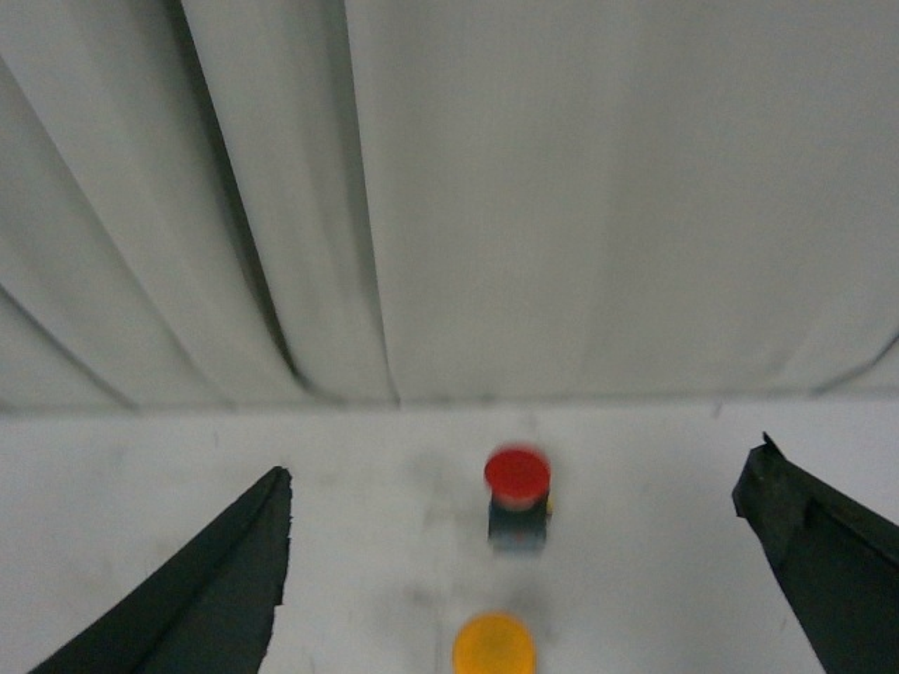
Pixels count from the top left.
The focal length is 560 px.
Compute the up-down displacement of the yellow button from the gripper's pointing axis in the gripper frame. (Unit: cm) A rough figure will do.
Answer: A correction of 18 centimetres down.
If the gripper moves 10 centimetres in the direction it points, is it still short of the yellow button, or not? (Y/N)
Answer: N.
